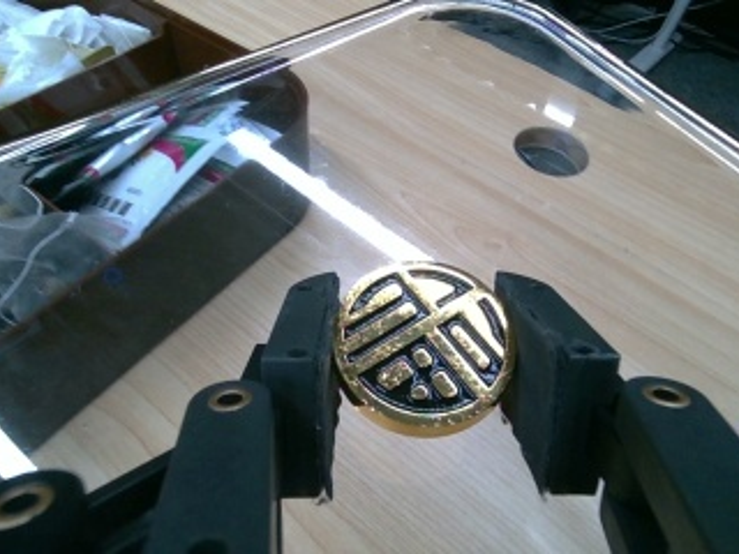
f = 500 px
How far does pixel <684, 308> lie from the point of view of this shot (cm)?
about 26.2 cm
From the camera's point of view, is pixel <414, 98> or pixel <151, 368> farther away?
pixel <414, 98>
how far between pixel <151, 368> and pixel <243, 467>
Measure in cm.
about 18.8 cm
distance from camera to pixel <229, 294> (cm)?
about 24.9 cm
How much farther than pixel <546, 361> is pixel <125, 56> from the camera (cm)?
about 20.3 cm
